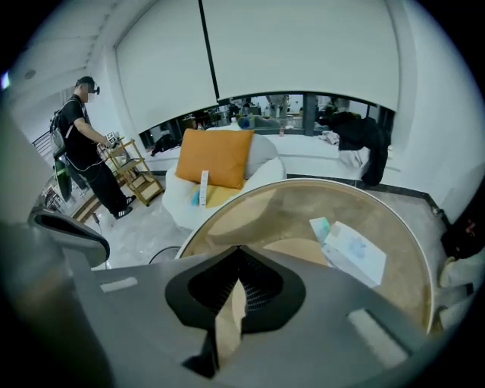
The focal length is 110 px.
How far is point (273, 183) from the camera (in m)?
0.348
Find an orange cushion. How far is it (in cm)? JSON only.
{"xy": [221, 152], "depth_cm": 66.4}
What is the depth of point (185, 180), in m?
0.781
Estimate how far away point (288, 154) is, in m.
0.865
